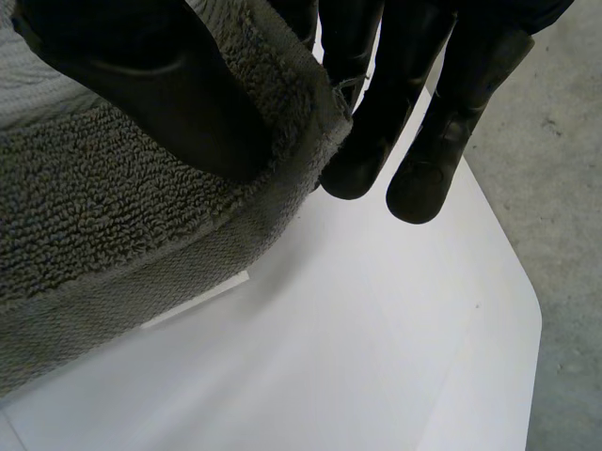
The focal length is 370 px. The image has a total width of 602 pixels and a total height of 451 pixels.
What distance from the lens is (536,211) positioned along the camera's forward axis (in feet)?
1.634

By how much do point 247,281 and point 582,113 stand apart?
46.6 cm

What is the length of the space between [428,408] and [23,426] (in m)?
0.237

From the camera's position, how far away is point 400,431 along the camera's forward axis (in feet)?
0.750

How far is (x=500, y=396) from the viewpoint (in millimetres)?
343

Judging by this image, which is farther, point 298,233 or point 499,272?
point 499,272

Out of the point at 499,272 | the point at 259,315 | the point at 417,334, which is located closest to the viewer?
the point at 259,315

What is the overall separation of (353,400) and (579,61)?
45.8cm

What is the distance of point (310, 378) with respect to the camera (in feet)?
0.636

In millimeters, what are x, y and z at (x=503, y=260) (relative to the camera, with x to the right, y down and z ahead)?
(269, 50, 480)

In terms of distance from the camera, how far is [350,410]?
0.675ft

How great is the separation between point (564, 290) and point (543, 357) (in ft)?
0.401

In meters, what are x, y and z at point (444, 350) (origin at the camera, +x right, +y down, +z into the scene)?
(0.118, 0.104, 0.297)

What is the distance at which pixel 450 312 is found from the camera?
12.84 inches

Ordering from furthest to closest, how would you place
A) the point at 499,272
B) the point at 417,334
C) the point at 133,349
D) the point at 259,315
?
the point at 499,272, the point at 417,334, the point at 259,315, the point at 133,349

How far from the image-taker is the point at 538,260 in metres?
0.518

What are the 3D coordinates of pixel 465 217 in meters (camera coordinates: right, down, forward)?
(0.197, -0.006, 0.436)

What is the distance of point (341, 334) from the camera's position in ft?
0.726

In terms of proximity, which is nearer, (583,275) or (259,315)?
(259,315)

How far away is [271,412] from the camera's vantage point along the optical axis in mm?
171

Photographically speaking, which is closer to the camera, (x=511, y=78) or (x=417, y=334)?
(x=417, y=334)

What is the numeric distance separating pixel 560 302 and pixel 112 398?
587 mm

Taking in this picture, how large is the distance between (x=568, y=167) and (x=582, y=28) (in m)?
0.157
